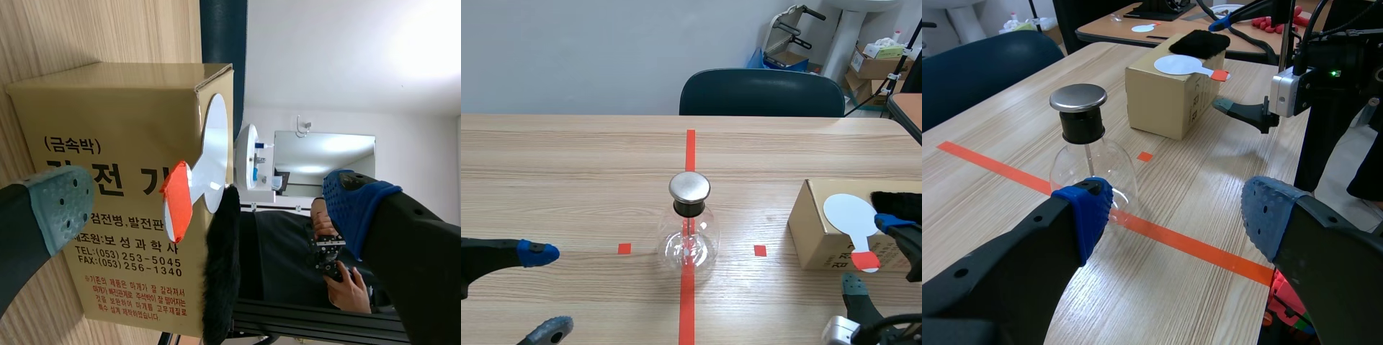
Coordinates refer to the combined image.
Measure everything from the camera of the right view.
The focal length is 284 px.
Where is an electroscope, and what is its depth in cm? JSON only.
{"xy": [1081, 137], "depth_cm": 25.5}
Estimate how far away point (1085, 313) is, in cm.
26.0
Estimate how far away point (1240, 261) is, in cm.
29.1
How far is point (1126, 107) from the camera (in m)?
0.532
